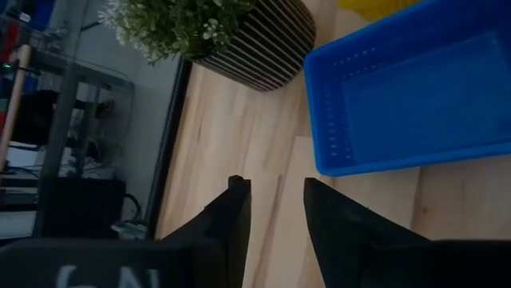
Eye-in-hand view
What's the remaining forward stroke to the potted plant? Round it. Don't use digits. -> seventeen centimetres
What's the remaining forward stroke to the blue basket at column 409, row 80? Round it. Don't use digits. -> sixteen centimetres
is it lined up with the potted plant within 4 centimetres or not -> no
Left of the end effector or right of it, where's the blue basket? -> right
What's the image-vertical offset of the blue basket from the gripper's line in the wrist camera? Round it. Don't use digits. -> three centimetres up
